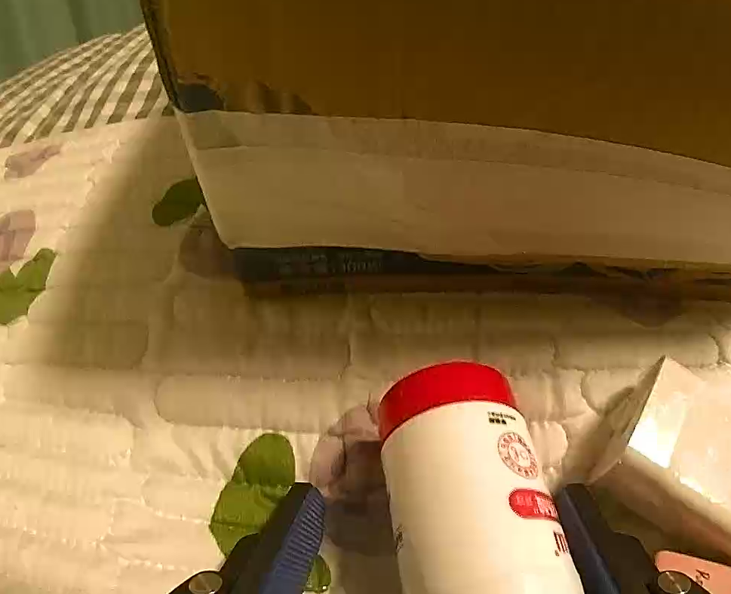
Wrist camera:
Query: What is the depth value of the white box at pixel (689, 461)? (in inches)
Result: 3.4 inches
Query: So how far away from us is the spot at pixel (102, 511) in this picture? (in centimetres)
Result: 9.2 centimetres
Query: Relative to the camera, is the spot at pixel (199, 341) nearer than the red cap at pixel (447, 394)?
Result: no
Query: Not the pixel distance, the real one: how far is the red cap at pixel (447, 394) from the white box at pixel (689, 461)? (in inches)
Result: 2.5 inches
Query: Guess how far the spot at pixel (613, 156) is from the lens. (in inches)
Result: 3.5 inches
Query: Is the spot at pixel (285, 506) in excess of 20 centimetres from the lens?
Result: no
